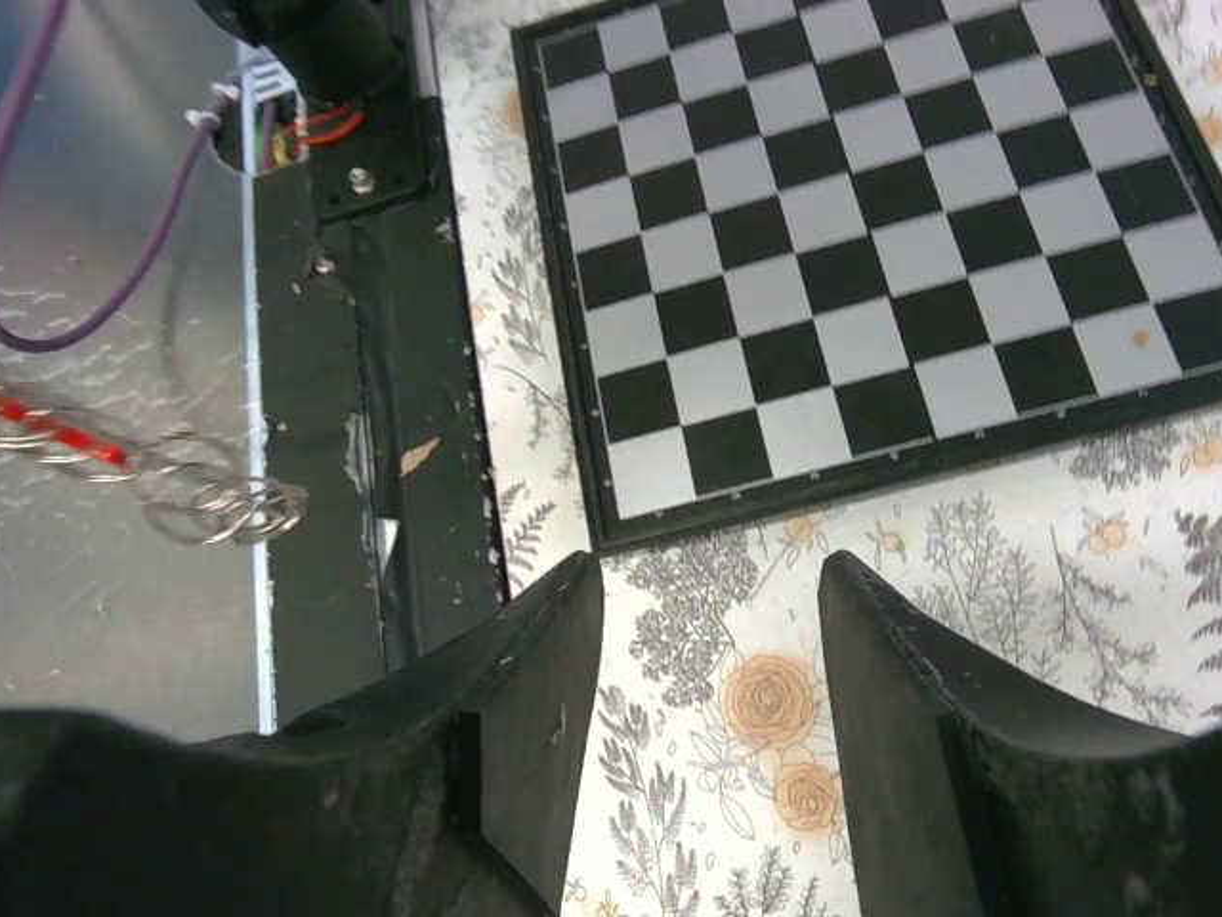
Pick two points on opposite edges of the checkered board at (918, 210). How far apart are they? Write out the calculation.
True span ≈ 31.3 cm
Edge pixels: (553, 288), (1203, 151)
Apparent span = √((1203 - 553)² + (288 - 151)²) = 664 px
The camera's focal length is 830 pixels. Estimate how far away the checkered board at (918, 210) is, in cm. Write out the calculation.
Distance from the camera = focal length × true span / apparent span = 830 × 31.3 / 664 = 39.1 cm
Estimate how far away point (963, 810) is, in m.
0.065
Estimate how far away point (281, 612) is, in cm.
40.8
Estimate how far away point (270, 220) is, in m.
0.484
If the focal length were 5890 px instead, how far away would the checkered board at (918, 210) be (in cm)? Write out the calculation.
Distance from the camera = focal length × true span / apparent span = 5890 × 31.3 / 664 = 277.6 cm
